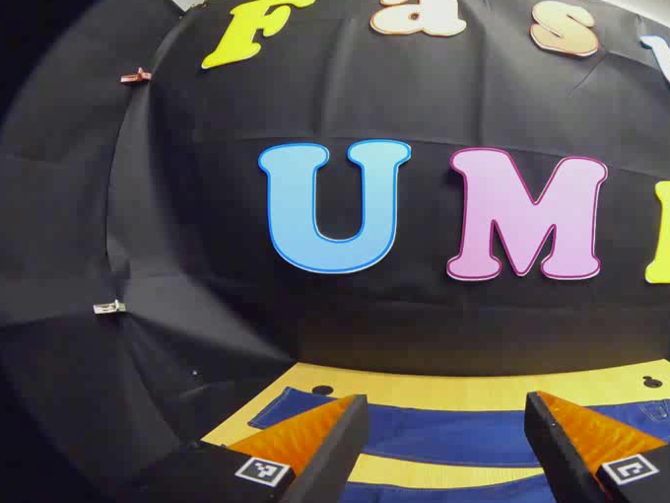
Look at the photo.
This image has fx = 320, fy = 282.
Please tell me the depth of pixel [274, 253] as seen from the camera. Answer: 83.0 centimetres
What's the camera depth reading for pixel [606, 117]? Answer: 52.3 centimetres
Depth of the yellow wooden table seen at [457, 391] from the viewer? Answer: 66.8 centimetres
